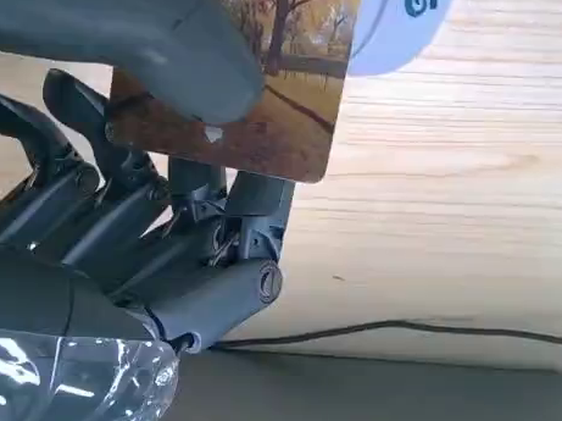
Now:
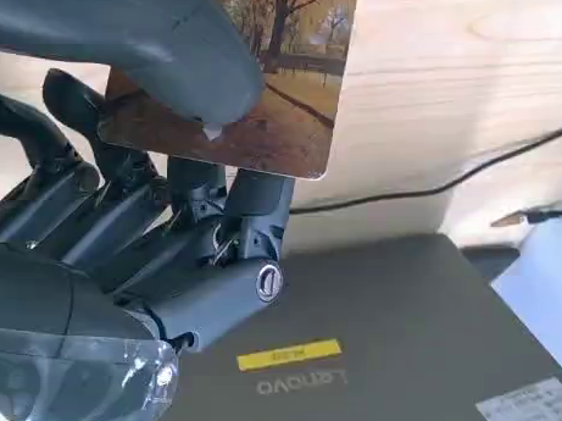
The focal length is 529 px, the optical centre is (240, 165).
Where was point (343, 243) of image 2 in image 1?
[452, 363]
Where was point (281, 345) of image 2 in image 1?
out of view
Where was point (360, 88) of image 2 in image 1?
[520, 224]
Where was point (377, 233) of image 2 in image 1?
[497, 361]
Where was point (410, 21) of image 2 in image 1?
out of view
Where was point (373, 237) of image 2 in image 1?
[491, 364]
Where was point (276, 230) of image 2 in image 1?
on the gripper
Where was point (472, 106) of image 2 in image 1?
out of view
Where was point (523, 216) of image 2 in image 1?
out of view
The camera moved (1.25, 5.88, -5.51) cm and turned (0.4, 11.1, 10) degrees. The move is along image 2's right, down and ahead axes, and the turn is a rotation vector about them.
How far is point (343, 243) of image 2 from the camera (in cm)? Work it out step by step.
Same point in image 1: (452, 363)
Lens distortion: small
With the camera's turn undone = (452, 363) rotated by (-0.4, -11.1, -10) degrees = (370, 326)
Disparity in y = 326 - 243 = 83 px
Pixels from centre = 326 - 165 = 161 px
Depth = (focal length * move down - pixels from centre * move ahead) / disparity = (529 * 5.88 - 161 * (-5.51)) / 83 = (3110.52 - (-887.11)) / 83 = 3997.63 / 83 = 48.2 cm
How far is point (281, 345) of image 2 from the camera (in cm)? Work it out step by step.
Same point in image 1: out of view, so can't triangulate
Depth by eye: about 38.5 cm
